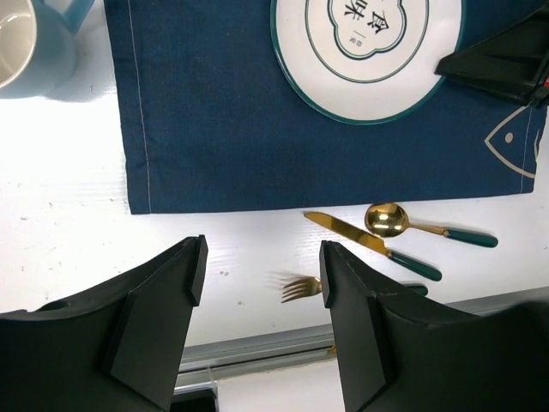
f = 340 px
**Question:** Which lies at the greater depth: the gold fork at pixel (x=299, y=287) or the dinner table at pixel (x=69, y=241)?
[A] the dinner table
[B] the gold fork
**Answer:** B

**Question:** how far between the dinner table at pixel (x=69, y=241) and the spot at (x=24, y=99)
[A] 12.7cm
[B] 7.9cm
**Answer:** A

**Question:** What's the distance from my viewpoint to the spot at (x=322, y=352)?
[A] 89.3cm
[B] 41.2cm
**Answer:** B

**Question:** What's the range from the camera to the spot at (x=75, y=308)?
[A] 2.9cm
[B] 7.3cm
[C] 4.6cm
**Answer:** B

**Question:** How much distance separates the camera from the spot at (x=282, y=373)?
[A] 94.5cm
[B] 61.3cm
[C] 25.8cm
[D] 39.7cm
**Answer:** D

**Question:** How much more depth does the spot at (x=459, y=221) have than the spot at (x=216, y=50)?
[A] 24.0cm
[B] 10.9cm
**Answer:** B

**Question:** distance camera the spot at (x=150, y=309)
[A] 9.4cm
[B] 6.1cm
**Answer:** A

